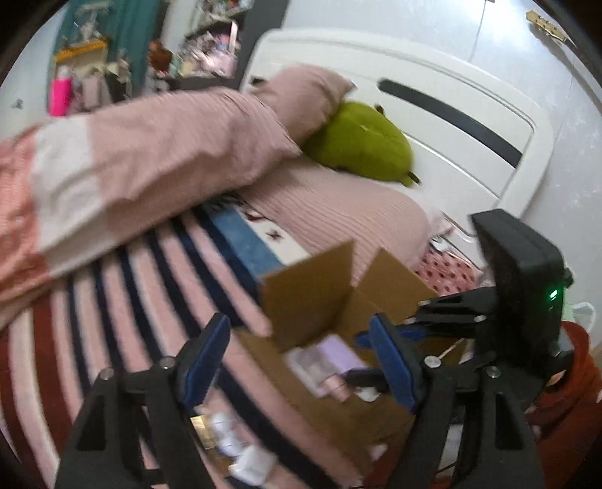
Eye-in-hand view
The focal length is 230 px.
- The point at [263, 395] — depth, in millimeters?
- 267 mm
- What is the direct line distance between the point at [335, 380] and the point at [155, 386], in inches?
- 9.8 in
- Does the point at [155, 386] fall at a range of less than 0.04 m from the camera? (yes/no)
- No
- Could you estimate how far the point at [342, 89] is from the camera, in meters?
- 0.526 m
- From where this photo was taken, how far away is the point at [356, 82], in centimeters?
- 67.0 cm
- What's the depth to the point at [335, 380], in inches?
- 10.2 in
